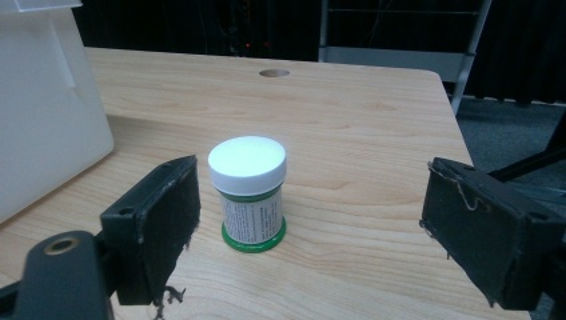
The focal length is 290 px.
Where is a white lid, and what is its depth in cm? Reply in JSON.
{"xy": [248, 158], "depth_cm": 14.9}
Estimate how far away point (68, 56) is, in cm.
20.2
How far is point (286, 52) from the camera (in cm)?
211.3
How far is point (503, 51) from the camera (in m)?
1.875
